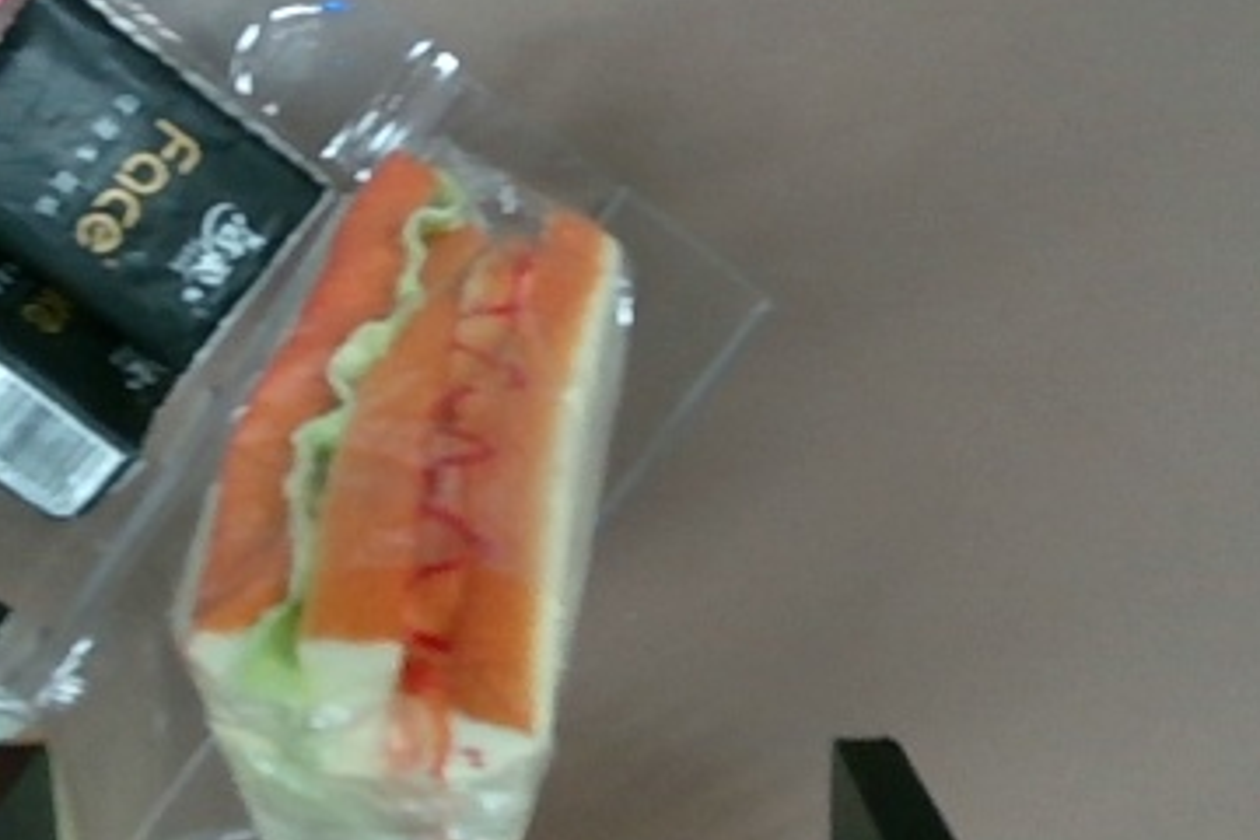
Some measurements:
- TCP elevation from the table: 267 mm.
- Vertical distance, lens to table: 407 mm.
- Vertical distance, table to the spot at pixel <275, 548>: 241 mm.
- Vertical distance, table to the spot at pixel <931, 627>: 0 mm.
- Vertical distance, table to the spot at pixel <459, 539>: 243 mm.
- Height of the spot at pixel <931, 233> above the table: 0 mm.
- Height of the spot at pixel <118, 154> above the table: 120 mm.
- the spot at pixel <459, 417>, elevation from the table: 222 mm.
